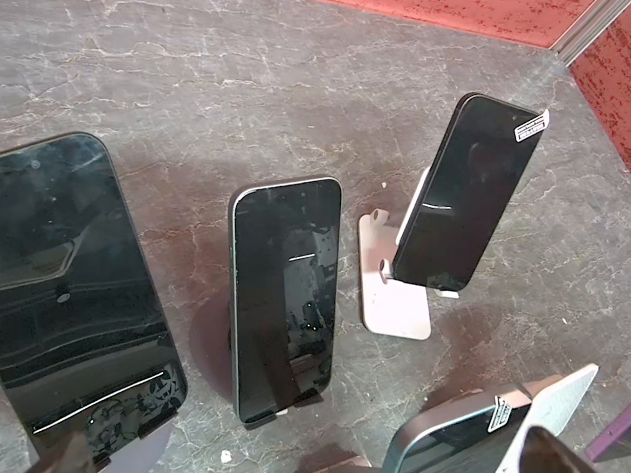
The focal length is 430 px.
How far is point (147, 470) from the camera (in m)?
0.271
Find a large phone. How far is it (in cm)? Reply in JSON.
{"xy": [42, 286], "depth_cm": 18.5}
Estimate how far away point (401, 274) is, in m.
0.347
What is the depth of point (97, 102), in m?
0.391
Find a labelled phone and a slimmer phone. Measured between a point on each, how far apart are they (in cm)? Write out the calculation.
Labelled phone: at (461, 192), depth ≈ 32.4 cm
Slimmer phone: at (284, 292), depth ≈ 25.7 cm
Gap across the image ≈ 14.2 cm
Depth gap = 32.4 − 25.7 = 6.7 cm
Distance = √(gap across the image² + depth gap²) = √(14.2² + 6.7²) = 15.7 cm
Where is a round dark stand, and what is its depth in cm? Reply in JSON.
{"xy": [142, 464], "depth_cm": 27.2}
